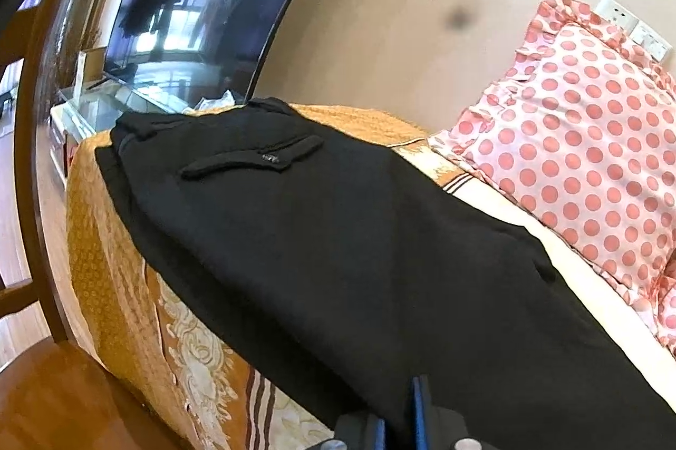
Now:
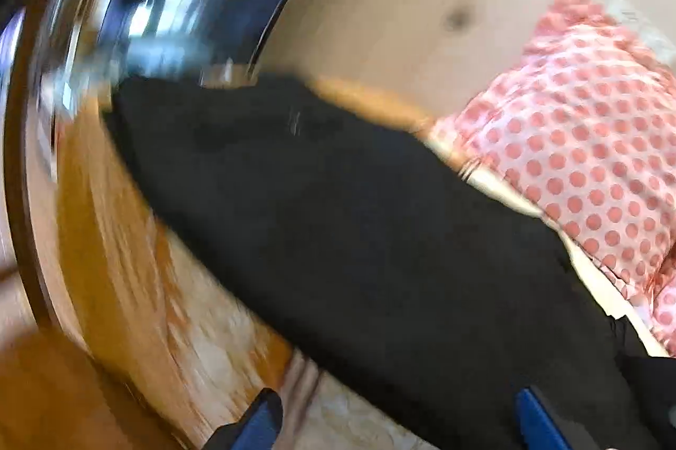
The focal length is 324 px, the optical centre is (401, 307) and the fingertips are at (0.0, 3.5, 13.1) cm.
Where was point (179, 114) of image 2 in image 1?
[163, 150]
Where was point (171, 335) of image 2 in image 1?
[169, 354]
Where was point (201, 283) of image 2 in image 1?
[183, 310]
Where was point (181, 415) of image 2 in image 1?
[185, 426]
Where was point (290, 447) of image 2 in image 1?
out of view
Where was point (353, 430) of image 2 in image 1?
[306, 438]
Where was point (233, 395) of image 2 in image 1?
[219, 407]
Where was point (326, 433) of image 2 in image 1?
[289, 441]
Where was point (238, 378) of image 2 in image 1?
[220, 392]
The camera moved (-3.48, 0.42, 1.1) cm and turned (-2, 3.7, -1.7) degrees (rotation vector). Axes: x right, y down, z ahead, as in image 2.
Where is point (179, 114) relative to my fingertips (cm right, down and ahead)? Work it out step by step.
Same point in image 1: (163, 150)
Lens distortion: too large to triangulate
Estimated depth ≈ 11.6 cm
Right of the camera ≈ -11.6 cm
Down from the camera ≈ -10.1 cm
Offset = (right, down, depth) - fingertips = (-11.6, -10.1, 11.6) - (0.0, 3.5, 13.1) = (-11.6, -13.6, -1.5) cm
Would the fingertips close on that exact spot? no
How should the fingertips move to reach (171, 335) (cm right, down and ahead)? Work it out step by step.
Same point in image 1: (169, 354)
Lens distortion: too large to triangulate
Estimated depth ≈ 16.2 cm
Right of the camera ≈ -14.1 cm
Down from the camera ≈ 1.7 cm
Offset = (right, down, depth) - fingertips = (-14.1, 1.7, 16.2) - (0.0, 3.5, 13.1) = (-14.1, -1.8, 3.1) cm
Would the fingertips close on that exact spot? no
